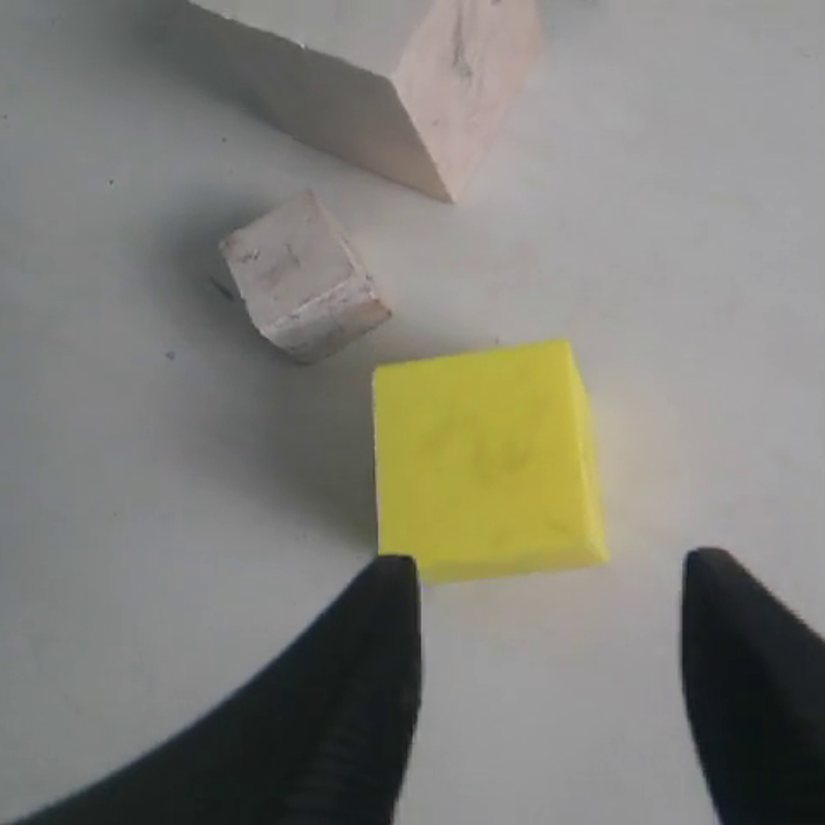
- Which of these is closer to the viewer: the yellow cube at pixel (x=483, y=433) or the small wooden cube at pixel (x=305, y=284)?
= yellow cube
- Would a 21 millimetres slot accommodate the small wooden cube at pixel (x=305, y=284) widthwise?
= No.
